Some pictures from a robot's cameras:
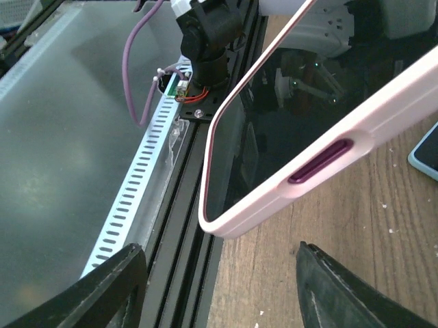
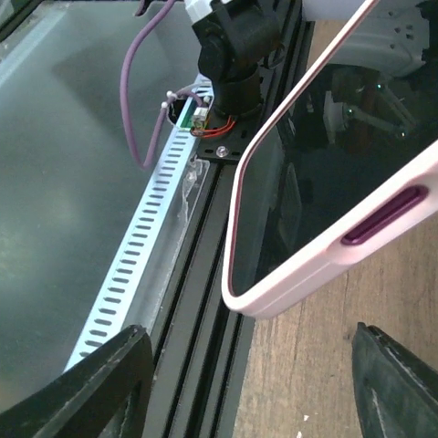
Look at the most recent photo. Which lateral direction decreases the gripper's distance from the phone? Right.
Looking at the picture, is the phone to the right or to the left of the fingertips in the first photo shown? Right.
